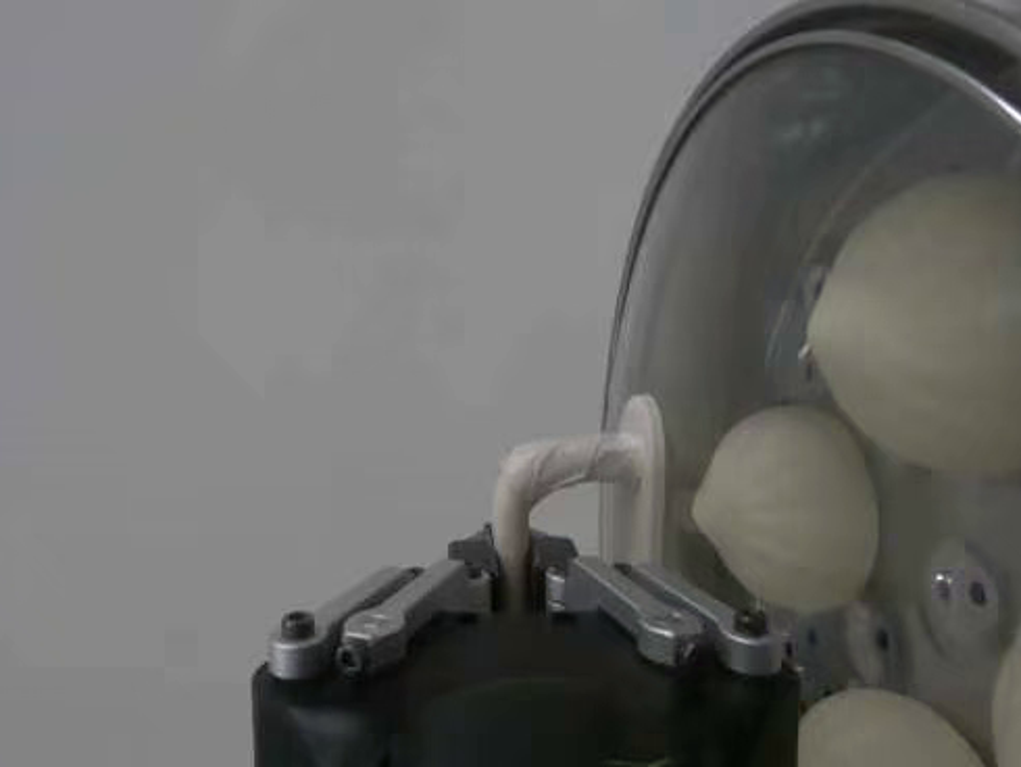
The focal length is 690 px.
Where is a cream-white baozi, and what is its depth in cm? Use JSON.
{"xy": [786, 499], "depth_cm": 23.0}
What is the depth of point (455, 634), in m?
0.169
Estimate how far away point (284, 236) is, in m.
0.473
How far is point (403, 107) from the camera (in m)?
0.468
